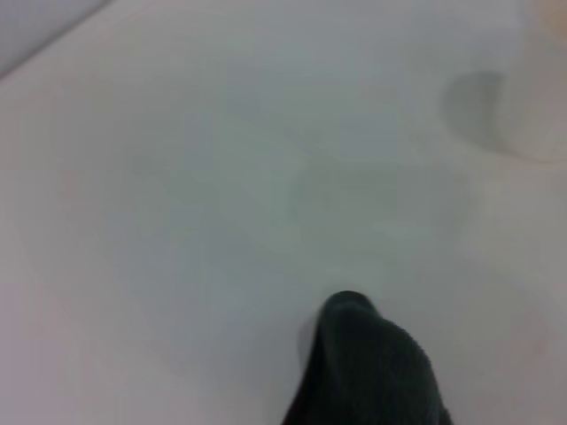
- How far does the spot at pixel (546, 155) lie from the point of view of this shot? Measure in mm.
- 308 millimetres
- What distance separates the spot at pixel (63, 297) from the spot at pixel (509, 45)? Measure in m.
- 0.328 metres
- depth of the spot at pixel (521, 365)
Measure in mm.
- 241 millimetres
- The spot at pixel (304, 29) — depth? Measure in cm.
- 38.4 centimetres
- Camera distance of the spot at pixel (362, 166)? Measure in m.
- 0.309 metres
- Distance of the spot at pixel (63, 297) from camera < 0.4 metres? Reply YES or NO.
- YES
